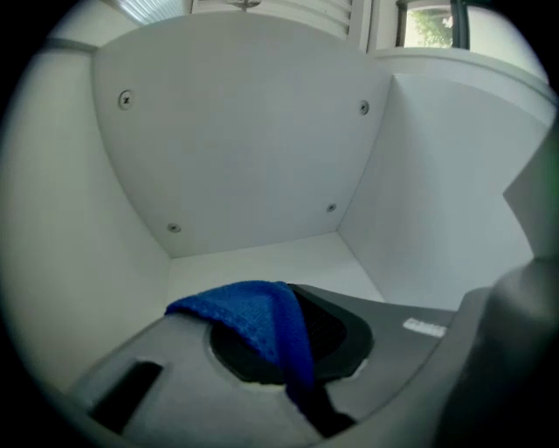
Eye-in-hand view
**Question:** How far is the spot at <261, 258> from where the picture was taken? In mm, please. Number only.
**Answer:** 175

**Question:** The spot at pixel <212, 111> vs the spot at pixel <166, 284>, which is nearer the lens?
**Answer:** spot at pixel <212, 111>

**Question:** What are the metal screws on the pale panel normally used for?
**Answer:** Fastening parts together.

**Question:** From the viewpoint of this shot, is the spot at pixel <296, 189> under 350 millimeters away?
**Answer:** yes

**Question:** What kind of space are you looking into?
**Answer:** I'm looking into a white, box-like space with smooth walls.

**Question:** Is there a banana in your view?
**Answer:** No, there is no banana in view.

